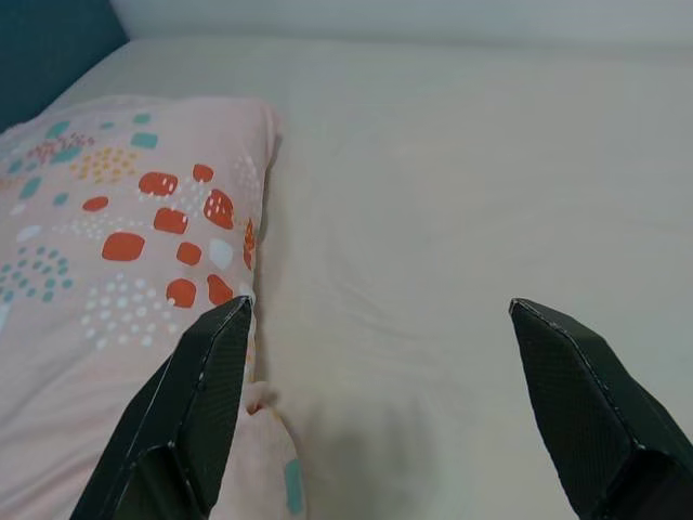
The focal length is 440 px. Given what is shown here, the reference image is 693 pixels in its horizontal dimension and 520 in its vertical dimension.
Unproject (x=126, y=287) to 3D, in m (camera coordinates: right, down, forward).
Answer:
(-0.153, 0.022, 0.305)

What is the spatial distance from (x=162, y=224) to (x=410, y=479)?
0.28m

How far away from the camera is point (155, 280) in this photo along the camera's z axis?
315mm

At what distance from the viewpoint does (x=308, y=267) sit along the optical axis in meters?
0.48

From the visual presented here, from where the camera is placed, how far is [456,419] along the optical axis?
1.161ft

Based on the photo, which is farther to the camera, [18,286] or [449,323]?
[449,323]

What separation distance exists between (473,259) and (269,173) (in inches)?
11.54

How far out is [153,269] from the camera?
1.055 feet

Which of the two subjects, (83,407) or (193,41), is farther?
(193,41)

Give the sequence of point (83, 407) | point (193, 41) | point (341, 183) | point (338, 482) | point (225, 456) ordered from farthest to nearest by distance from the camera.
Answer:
point (193, 41) → point (341, 183) → point (338, 482) → point (83, 407) → point (225, 456)

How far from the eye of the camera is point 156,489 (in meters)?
0.07

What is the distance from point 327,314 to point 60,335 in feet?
0.74

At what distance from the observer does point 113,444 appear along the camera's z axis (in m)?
0.07

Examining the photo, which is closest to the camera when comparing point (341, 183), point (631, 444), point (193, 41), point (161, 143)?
point (631, 444)

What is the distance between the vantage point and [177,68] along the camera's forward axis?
843 mm

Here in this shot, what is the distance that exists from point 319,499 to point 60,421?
0.19 meters

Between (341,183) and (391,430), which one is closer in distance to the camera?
(391,430)

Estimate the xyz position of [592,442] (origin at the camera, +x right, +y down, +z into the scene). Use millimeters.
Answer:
(44, 33, 77)

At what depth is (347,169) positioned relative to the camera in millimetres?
575

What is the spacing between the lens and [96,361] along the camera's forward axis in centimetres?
26.6

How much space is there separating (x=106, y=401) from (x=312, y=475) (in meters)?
0.17

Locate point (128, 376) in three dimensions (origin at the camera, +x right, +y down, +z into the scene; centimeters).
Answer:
(-13.0, 7.3, 26.3)

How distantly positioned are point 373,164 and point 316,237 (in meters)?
0.14
